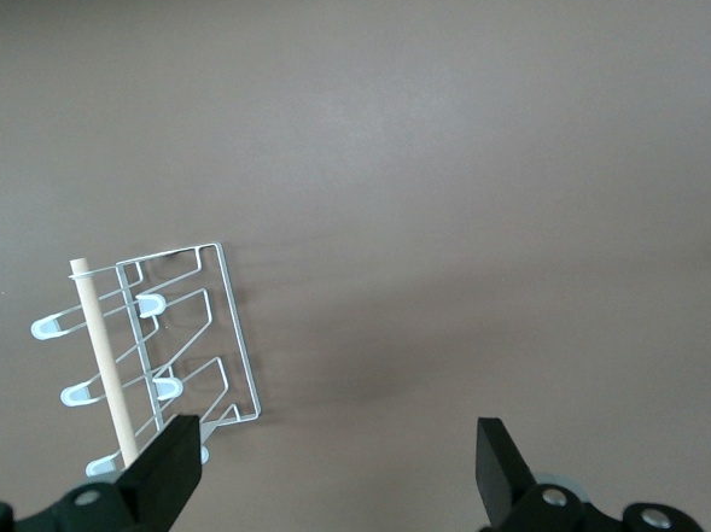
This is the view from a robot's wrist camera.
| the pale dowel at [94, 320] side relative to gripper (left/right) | Left. |
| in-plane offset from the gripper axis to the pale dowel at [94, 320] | 9.2 in to the left / 0.9 in down. |
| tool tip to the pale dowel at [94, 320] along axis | 9.7 in. |
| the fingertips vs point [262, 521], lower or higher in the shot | Higher. |
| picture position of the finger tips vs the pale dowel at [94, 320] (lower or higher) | Lower. |
